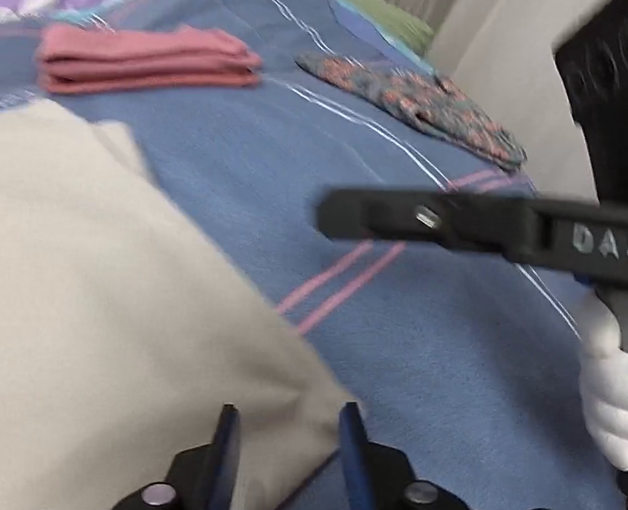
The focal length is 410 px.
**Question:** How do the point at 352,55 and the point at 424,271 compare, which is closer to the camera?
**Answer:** the point at 424,271

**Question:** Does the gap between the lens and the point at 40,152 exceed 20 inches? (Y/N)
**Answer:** N

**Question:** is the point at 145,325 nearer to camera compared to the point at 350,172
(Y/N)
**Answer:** Y

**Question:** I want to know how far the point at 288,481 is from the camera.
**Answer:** roughly 5.5 inches

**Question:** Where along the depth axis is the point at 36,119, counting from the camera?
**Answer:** roughly 8.8 inches

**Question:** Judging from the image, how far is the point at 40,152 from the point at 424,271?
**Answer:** roughly 9.9 inches

